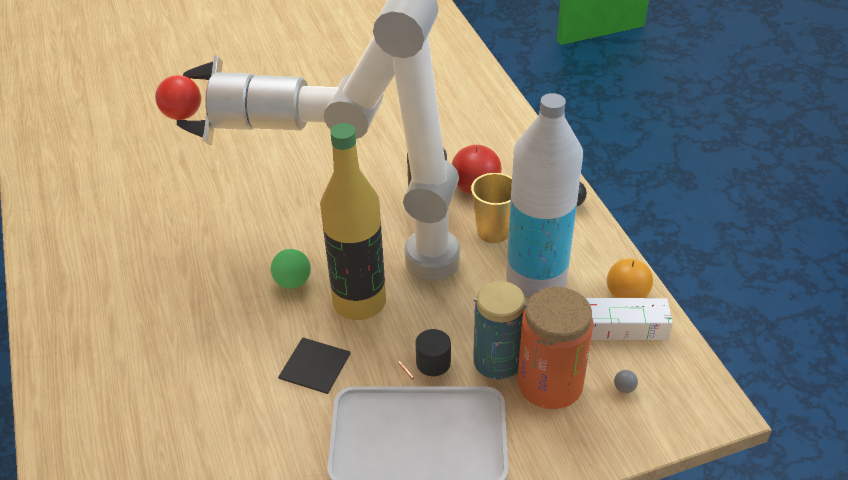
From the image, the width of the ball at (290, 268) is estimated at 0.2 ft.
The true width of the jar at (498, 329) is 0.2 ft.
